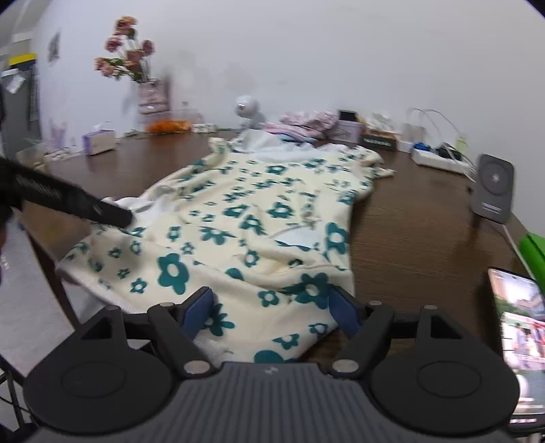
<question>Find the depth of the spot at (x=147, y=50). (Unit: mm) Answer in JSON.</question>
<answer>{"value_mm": 731}</answer>
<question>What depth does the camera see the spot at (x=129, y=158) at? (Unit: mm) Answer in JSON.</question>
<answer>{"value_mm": 557}</answer>
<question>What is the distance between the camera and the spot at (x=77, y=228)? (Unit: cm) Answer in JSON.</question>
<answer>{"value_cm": 25.9}</answer>
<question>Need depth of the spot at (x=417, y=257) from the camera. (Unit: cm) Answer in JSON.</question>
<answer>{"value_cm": 21.7}</answer>
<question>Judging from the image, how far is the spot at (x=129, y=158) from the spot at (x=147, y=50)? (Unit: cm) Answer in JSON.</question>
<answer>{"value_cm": 59.2}</answer>
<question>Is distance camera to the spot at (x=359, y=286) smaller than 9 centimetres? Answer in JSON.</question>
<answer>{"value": false}</answer>
